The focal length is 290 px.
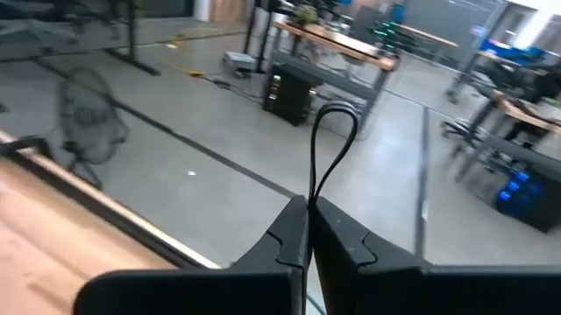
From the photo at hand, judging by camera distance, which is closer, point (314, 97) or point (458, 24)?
point (314, 97)

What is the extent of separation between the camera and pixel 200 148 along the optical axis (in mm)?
2220

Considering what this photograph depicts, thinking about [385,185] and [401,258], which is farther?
[385,185]

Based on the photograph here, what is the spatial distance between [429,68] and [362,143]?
395.7 centimetres

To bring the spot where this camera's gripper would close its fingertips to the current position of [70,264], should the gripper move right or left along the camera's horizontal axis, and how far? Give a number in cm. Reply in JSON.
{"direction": "left", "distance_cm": 36.1}

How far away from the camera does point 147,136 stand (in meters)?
2.162

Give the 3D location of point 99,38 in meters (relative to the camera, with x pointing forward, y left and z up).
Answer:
(3.333, 2.221, 1.419)

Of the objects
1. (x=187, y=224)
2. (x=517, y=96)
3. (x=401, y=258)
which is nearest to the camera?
(x=401, y=258)

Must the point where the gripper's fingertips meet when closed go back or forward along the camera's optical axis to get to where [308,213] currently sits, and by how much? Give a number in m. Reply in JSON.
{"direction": "back", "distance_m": 0.020}

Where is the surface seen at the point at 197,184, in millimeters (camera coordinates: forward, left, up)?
(1902, 593, -182)

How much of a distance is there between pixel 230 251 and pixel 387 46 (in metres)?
2.556

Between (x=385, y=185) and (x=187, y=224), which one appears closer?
(x=187, y=224)

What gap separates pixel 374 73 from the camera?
3.085m

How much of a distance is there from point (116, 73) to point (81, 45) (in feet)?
2.258

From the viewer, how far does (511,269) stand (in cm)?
3.5

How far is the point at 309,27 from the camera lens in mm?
2867

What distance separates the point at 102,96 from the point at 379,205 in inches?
81.77

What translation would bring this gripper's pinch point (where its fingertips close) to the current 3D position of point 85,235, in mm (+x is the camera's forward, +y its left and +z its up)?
(391, 369, -122)

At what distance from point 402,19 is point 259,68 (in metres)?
3.347

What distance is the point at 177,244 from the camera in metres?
0.527

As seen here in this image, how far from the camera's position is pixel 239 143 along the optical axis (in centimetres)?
243.3

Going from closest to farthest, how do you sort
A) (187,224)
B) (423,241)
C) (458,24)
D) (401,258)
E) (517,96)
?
(401,258)
(187,224)
(423,241)
(517,96)
(458,24)

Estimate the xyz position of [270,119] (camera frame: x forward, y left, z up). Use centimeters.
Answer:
(295.2, 16.2, 39.2)

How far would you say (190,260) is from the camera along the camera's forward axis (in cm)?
50.5

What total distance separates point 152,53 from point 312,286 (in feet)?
10.732

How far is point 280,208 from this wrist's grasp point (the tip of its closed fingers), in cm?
184.5

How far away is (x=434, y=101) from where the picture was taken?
16.524ft
